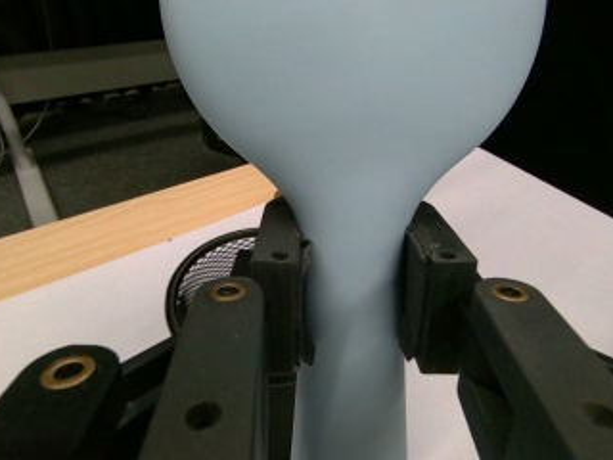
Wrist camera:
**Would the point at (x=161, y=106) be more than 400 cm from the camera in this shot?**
Nope.

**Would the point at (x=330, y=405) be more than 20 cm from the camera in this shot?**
Nope.

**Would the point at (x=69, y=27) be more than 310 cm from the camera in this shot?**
Nope.

